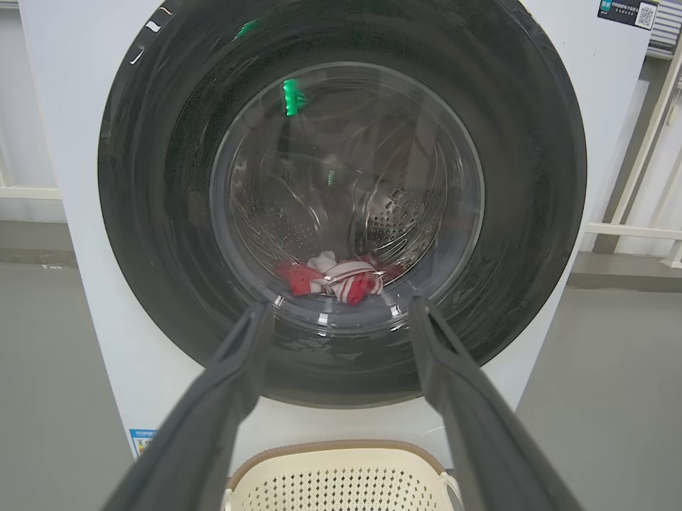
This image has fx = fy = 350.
Query: Camera distance of the empty cream basket at (337, 479)? Tell me briefly.
Result: In camera coordinates, the empty cream basket at (337, 479) has a depth of 469mm.
Query: how far behind the spot at (8, 329), depth-wise, is the spot at (676, 186)? Tell me briefly.
Result: Along the optical axis, the spot at (676, 186) is offset behind the spot at (8, 329) by 310mm.
Query: The spot at (268, 257) is how far from the camera? Tell me briefly.
Result: Along the camera's viewing axis, the spot at (268, 257) is 433mm out.
